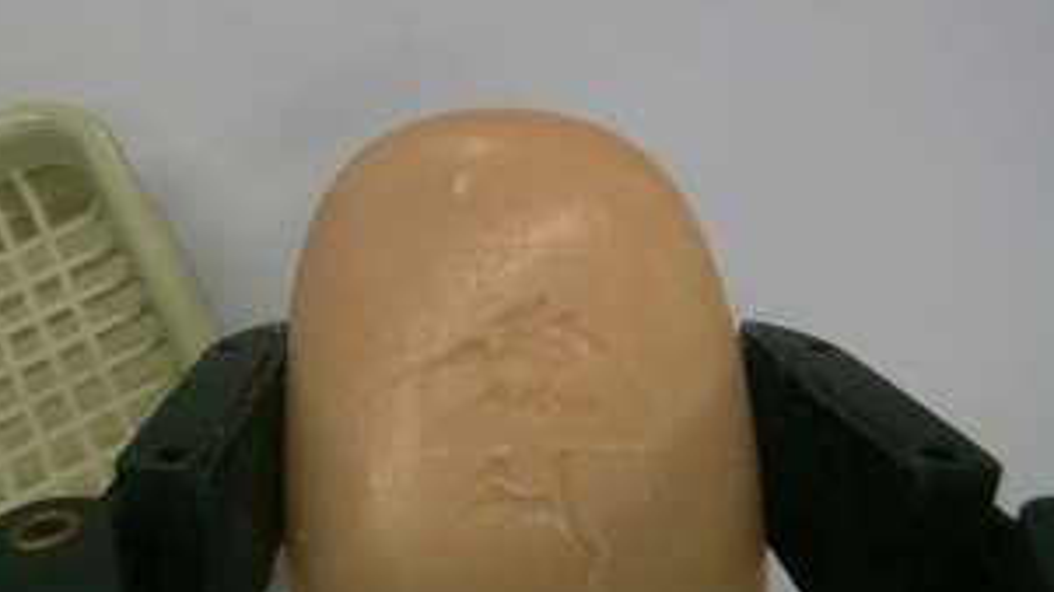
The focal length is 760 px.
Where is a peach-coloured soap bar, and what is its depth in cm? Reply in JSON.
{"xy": [523, 516], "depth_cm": 7.4}
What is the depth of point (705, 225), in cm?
20.1
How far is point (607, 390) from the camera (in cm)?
7.9
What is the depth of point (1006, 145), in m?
0.212
